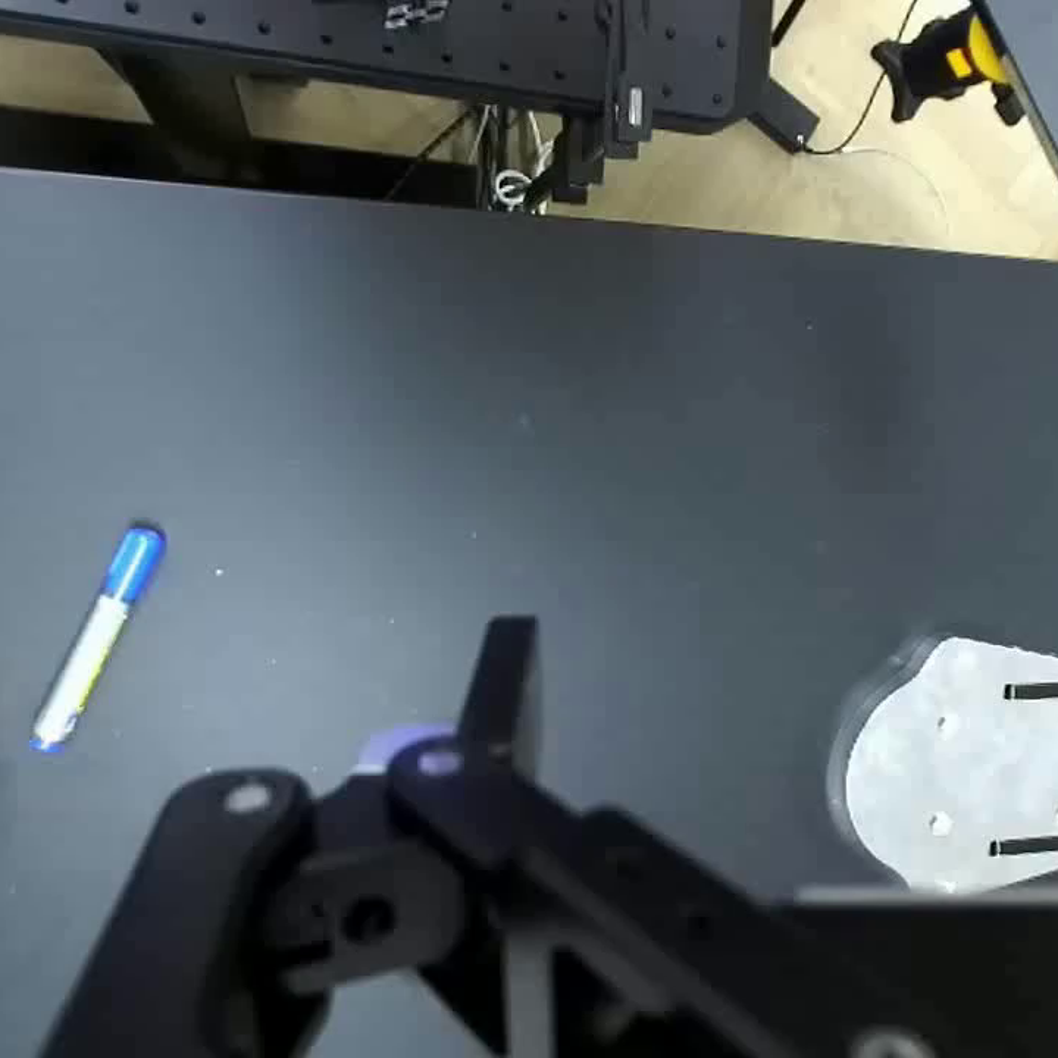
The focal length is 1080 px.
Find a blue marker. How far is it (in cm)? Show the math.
Location: (141, 545)
Edge pixels: (45, 751), (150, 528)
Span in pixels = √((150 - 45)² + (751 - 528)²) = 246 px
Actual span ≈ 13.3 cm
Depth = focal length · actual span / span in pixels = 1080 · 13.3 / 246 = 58.4 cm
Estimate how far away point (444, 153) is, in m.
1.343
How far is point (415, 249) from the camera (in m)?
0.614
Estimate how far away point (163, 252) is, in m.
0.577
